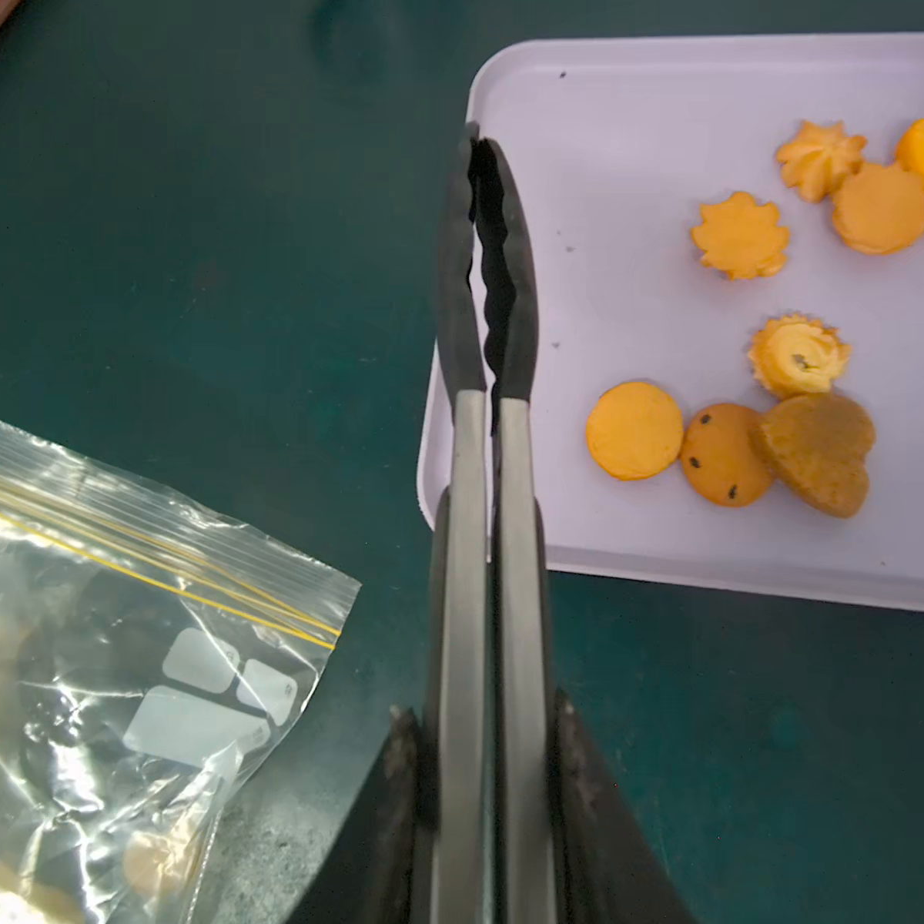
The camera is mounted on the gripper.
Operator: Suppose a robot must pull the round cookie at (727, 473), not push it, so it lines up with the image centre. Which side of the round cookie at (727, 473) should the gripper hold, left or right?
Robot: left
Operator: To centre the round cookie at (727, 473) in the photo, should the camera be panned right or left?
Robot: right
